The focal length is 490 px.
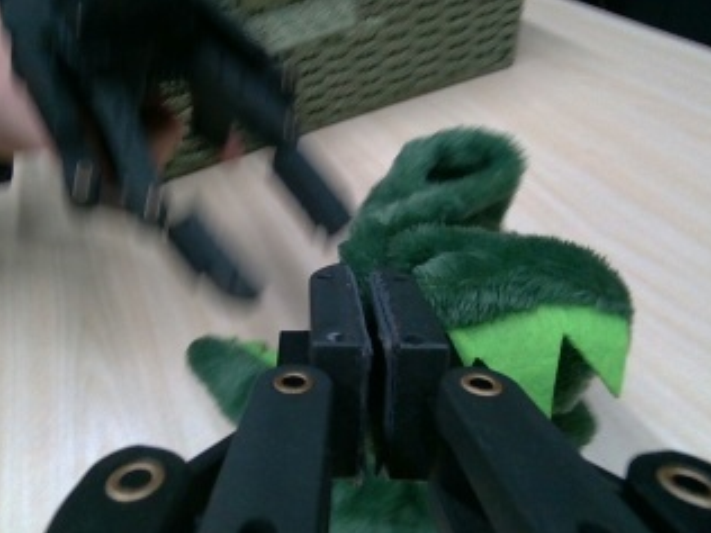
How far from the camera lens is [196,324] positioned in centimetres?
27.1

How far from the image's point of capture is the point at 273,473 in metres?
0.054

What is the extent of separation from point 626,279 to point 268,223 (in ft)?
0.695

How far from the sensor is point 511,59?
0.441m

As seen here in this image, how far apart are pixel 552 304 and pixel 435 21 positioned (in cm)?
34.7

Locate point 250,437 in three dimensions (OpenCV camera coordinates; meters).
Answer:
(-0.013, 0.021, 0.059)

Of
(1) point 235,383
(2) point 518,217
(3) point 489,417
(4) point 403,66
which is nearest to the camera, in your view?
(3) point 489,417

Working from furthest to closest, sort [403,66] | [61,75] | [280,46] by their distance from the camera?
[403,66] → [280,46] → [61,75]

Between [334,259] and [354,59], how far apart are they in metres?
0.171

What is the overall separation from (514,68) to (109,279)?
37.4 cm

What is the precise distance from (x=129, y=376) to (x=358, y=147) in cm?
23.2

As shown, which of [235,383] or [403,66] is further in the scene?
[403,66]

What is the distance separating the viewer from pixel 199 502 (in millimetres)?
59

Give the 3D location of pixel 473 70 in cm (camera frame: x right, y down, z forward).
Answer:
(10.0, -16.8, 43.0)

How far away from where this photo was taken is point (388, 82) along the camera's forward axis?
39.8 cm

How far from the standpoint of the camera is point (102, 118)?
0.521 feet

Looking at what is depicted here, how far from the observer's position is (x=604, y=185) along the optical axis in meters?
0.329

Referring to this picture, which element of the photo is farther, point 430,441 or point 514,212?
point 514,212

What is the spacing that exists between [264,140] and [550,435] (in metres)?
0.164

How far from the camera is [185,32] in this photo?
18.4cm

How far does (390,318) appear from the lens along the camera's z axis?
0.281 ft

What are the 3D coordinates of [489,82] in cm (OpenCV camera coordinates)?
(11.3, -15.7, 42.8)

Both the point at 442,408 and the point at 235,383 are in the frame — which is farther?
the point at 235,383
